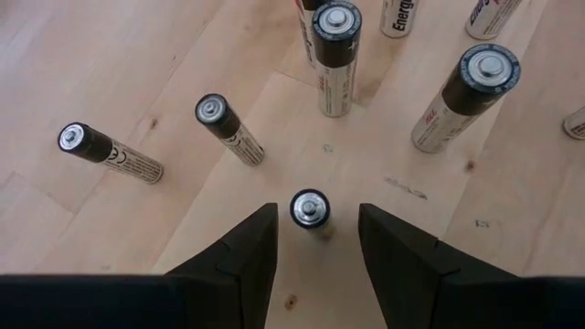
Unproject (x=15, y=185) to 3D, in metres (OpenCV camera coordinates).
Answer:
(-0.138, 0.009, 0.145)

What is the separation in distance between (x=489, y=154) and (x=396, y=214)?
44mm

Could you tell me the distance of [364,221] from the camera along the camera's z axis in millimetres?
101

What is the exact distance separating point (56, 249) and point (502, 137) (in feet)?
0.646

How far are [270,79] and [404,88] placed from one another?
61 mm

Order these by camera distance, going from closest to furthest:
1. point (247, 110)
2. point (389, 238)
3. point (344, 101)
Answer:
1. point (389, 238)
2. point (344, 101)
3. point (247, 110)

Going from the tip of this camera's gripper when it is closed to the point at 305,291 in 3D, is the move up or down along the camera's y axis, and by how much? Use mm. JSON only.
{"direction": "down", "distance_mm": 28}

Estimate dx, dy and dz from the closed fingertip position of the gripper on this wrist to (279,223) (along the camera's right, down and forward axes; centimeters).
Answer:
(-1.6, 0.4, 1.0)

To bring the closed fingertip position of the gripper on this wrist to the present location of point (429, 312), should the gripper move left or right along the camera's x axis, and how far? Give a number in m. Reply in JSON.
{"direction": "right", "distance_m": 0.019}

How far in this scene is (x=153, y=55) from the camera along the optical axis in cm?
15.7

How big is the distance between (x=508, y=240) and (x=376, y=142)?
0.196 feet

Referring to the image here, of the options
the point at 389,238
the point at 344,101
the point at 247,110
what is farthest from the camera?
the point at 247,110

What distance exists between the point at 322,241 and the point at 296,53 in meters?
0.089

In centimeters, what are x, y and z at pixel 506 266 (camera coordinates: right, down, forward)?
(7.5, 3.5, 10.3)

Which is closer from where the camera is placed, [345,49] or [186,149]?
[345,49]

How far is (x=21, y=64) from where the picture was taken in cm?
17.0

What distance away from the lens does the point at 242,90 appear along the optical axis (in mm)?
142

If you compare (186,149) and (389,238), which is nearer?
(389,238)

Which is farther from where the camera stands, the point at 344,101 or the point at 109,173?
the point at 109,173

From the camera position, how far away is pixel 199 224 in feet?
0.410

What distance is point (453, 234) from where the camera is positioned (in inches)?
4.29

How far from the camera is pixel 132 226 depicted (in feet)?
0.425

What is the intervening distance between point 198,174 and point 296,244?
5.4 centimetres

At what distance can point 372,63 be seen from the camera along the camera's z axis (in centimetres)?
13.5

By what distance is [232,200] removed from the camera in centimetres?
12.6

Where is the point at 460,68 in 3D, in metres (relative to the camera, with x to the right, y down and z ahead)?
(0.042, -0.025, 0.074)

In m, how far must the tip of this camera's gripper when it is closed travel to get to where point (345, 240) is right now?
0.014
